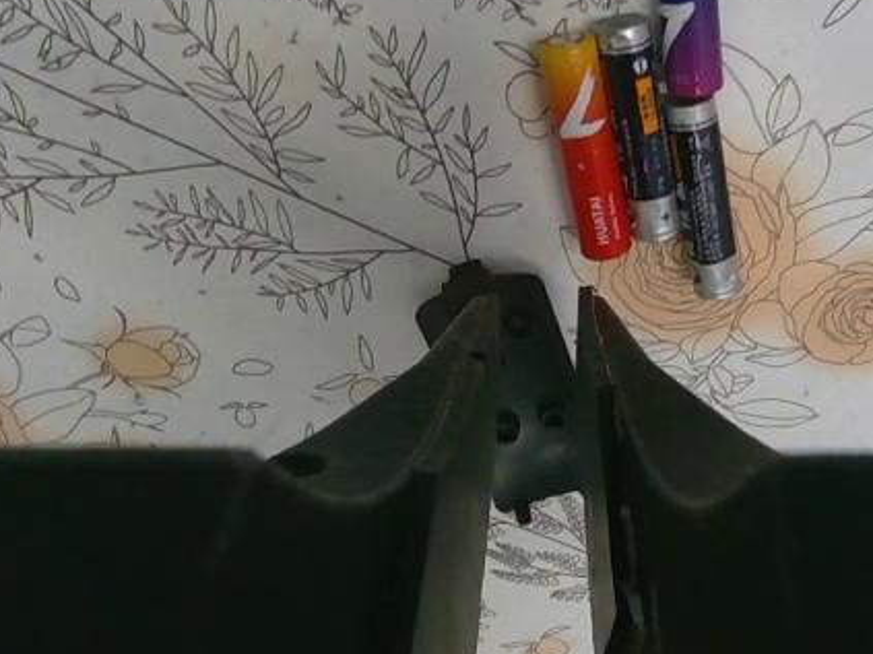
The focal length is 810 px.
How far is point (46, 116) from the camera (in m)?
0.145
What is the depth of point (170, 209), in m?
0.155
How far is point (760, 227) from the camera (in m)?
0.165
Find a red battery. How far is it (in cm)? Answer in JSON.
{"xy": [570, 56], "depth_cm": 13.8}
